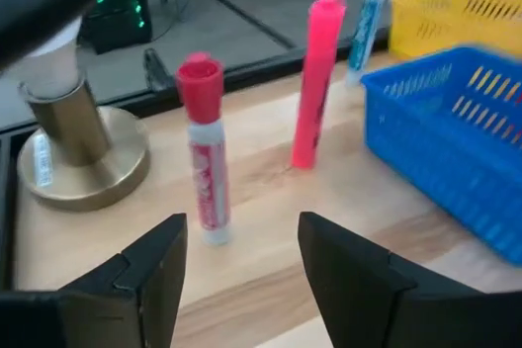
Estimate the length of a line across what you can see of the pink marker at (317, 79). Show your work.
Actual size ~ 1.7 cm
Edge pixels: (302, 77), (329, 82)
Size in the image = sqrt((329 - 302)**2 + (82 - 77)**2) = 27 px
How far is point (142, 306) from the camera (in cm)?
6.2
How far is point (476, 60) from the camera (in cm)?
24.6
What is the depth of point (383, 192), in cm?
22.5
